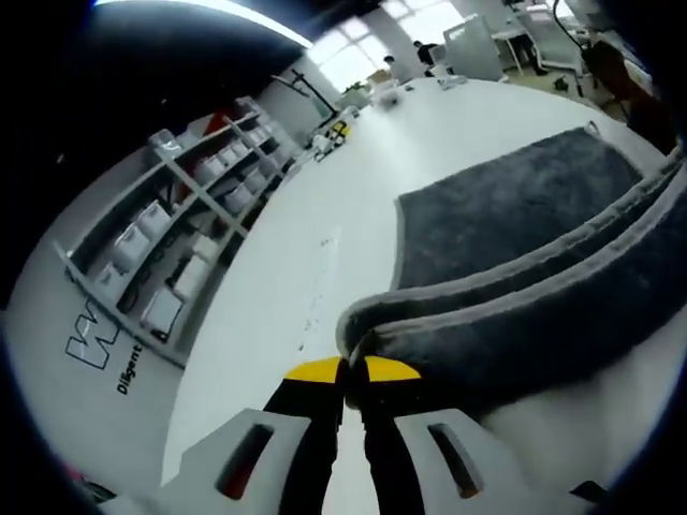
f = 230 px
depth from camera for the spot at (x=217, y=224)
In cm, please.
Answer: roughly 275.7 centimeters
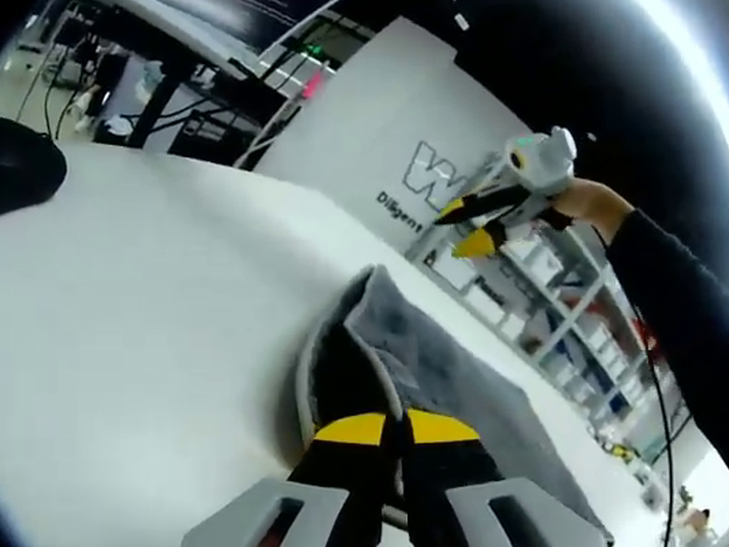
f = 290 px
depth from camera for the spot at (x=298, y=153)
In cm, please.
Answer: roughly 253.8 centimeters
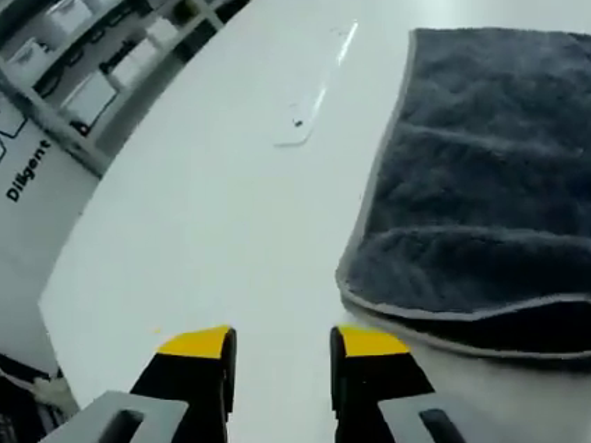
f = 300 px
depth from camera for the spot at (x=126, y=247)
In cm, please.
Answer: roughly 40.8 centimeters
